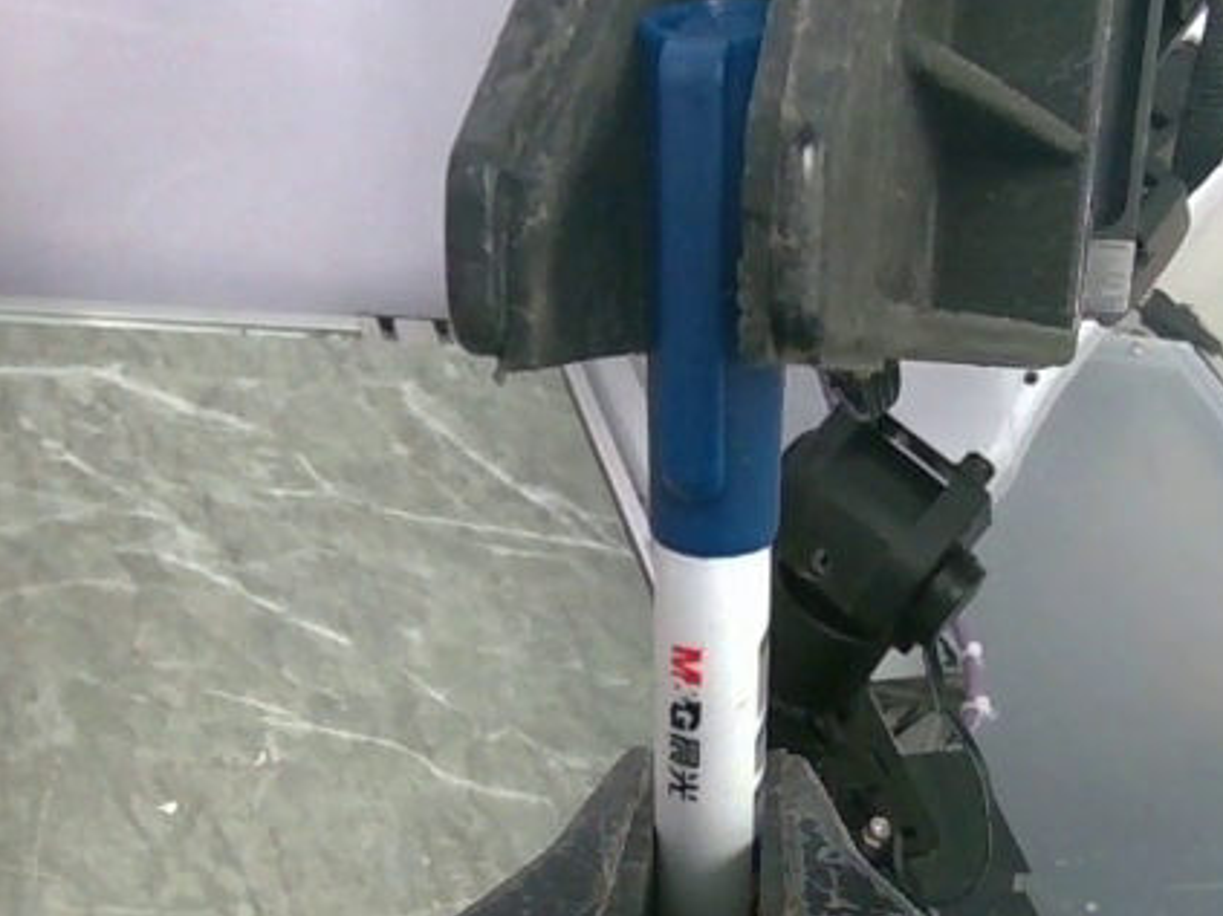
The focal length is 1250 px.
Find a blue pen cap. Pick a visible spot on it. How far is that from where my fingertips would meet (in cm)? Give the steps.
Where the fingertips would meet: pixel (723, 773), depth ~ 14.9 cm
Blue pen cap: pixel (712, 394), depth ~ 9.5 cm
Forward = object depth - fingertip depth = 9.5 - 14.9 = -5.4 cm
Right of the fingertips ~ 0.1 cm
Down from the fingertips ~ -3.5 cm
Straight-line distance = sqrt(forward**2 + right**2 + down**2) = sqrt((-5.4)**2 + 0.1**2 + (-3.5)**2) = 6.4 cm
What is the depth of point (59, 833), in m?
0.406
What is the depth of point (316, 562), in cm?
51.8
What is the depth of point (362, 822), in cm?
45.0
